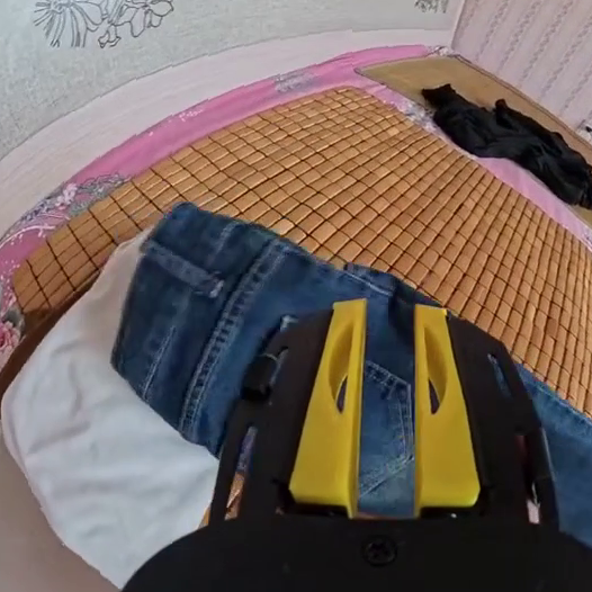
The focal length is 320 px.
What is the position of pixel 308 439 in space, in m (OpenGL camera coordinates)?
(0.002, -0.035, -0.074)

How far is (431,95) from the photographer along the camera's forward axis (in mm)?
754

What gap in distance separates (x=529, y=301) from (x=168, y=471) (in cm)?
55.1

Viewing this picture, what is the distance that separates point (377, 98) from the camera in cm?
70.2

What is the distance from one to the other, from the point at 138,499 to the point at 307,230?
0.38 metres

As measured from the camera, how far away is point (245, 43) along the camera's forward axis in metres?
0.55

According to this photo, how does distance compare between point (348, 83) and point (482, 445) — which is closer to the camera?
point (482, 445)

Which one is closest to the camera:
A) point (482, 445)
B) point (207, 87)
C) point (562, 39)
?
point (482, 445)

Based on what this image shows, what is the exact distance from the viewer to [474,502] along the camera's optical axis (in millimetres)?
52

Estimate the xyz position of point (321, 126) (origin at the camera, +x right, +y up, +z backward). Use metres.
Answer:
(0.034, 0.337, -0.594)

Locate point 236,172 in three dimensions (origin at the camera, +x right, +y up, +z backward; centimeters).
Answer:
(-10.1, 19.2, -49.7)

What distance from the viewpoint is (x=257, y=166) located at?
0.51m

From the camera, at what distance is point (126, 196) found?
0.45 meters

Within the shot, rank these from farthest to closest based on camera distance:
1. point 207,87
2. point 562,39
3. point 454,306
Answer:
point 562,39 → point 207,87 → point 454,306

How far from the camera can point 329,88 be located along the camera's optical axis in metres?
0.69

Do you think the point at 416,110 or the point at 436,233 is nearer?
the point at 436,233

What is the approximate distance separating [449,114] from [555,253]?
448 mm

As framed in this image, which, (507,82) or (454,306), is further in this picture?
(507,82)

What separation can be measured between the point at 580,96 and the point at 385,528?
179.8 centimetres

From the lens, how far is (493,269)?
454 millimetres

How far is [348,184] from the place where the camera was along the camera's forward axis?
51.2cm

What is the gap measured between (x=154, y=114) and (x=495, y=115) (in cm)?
85.3

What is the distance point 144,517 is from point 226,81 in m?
0.72
